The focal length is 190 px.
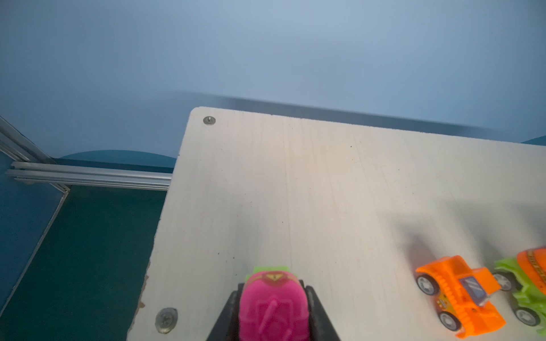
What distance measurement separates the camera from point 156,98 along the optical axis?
1.031ft

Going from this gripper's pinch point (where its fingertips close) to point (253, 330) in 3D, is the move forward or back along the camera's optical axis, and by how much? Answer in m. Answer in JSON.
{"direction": "back", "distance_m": 0.029}

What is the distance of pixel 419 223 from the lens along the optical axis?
0.16 m

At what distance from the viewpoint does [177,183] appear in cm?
14.5

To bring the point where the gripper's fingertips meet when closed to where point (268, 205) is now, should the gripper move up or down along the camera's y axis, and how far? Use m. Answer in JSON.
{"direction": "up", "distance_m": 0.038}

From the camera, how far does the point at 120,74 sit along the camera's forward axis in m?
0.27

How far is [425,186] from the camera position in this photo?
185 mm

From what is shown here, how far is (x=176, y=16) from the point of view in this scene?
216mm

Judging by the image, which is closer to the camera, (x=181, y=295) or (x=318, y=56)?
(x=181, y=295)

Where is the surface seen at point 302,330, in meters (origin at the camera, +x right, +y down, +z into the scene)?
(0.012, 0.046, 0.066)

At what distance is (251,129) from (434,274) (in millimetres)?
176

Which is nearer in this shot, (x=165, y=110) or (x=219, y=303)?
(x=219, y=303)

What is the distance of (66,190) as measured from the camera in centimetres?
47.9

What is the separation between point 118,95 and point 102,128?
0.358ft

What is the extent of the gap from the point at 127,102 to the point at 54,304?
0.40 metres

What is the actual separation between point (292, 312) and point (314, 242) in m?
0.08

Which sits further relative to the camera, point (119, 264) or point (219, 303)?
point (119, 264)

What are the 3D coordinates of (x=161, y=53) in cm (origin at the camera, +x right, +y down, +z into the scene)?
(-13.9, -16.4, 24.8)

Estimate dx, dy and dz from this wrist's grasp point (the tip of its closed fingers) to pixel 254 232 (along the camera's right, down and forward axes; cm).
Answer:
(-0.9, -2.1, 4.3)

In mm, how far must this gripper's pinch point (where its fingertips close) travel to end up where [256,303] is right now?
31

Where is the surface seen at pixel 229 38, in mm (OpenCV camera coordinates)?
(-49, -173, 235)

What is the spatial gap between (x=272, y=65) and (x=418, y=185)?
0.22 m

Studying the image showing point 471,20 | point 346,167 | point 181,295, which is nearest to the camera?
point 181,295

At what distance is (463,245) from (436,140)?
0.12 m

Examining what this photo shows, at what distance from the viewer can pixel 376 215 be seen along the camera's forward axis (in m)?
0.16

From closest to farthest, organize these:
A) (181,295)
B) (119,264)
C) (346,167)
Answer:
(181,295) < (346,167) < (119,264)

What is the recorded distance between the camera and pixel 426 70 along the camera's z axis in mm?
274
